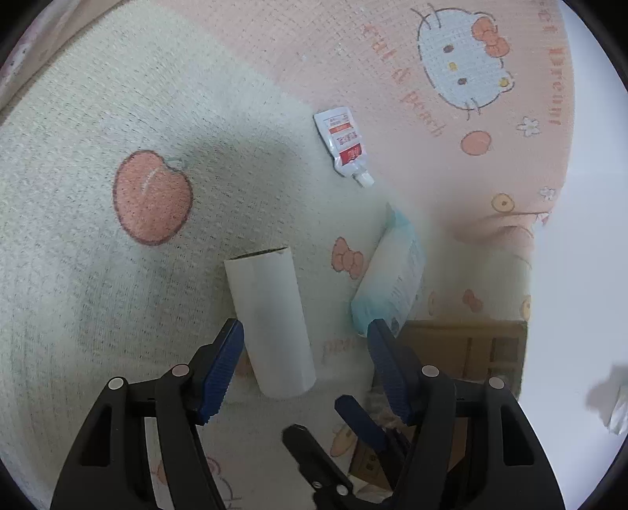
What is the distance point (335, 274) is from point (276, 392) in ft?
0.421

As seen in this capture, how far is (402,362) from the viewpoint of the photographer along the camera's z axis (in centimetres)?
7.9

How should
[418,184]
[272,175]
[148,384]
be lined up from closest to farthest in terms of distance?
1. [148,384]
2. [272,175]
3. [418,184]

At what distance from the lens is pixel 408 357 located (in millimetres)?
81

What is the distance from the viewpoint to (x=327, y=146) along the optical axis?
0.223 meters

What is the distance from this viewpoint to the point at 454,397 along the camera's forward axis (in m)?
0.058

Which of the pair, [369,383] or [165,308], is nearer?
[165,308]

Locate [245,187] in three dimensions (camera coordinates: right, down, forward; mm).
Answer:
(-47, -54, 167)

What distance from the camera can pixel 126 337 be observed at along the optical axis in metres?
0.105

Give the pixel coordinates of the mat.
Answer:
(98,275)

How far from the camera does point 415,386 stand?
68 mm

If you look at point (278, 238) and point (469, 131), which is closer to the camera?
point (278, 238)

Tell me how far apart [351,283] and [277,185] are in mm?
128

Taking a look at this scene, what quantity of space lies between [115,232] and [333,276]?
0.187 meters

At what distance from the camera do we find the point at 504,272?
0.414 meters

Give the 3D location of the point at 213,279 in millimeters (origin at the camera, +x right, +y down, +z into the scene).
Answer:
(-63, 12, 149)

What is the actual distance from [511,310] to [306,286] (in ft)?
1.589

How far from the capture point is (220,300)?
0.152 metres
